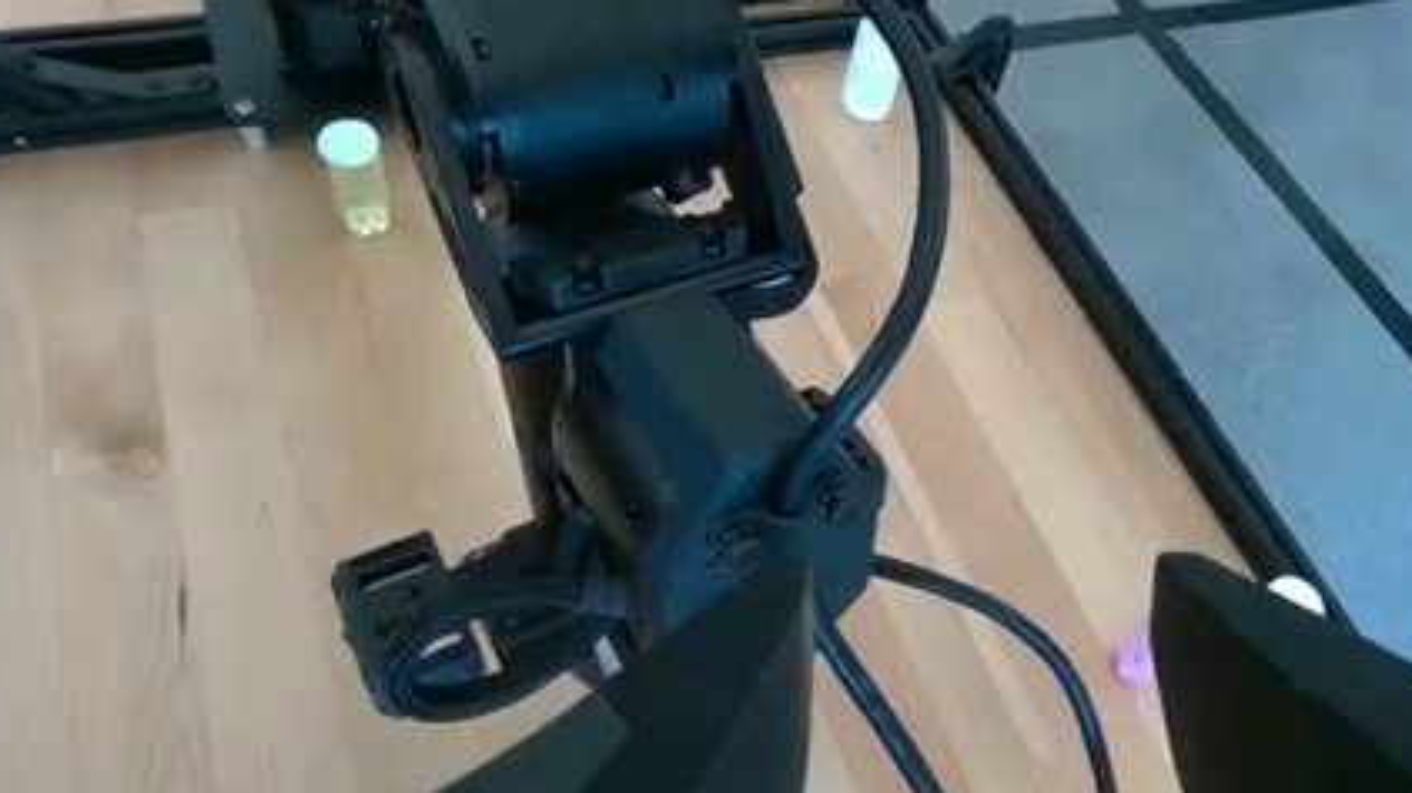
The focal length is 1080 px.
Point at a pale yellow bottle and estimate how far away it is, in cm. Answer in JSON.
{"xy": [349, 148], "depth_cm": 53.0}
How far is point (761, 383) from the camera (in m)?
0.231
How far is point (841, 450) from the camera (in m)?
0.236
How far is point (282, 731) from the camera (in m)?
0.430
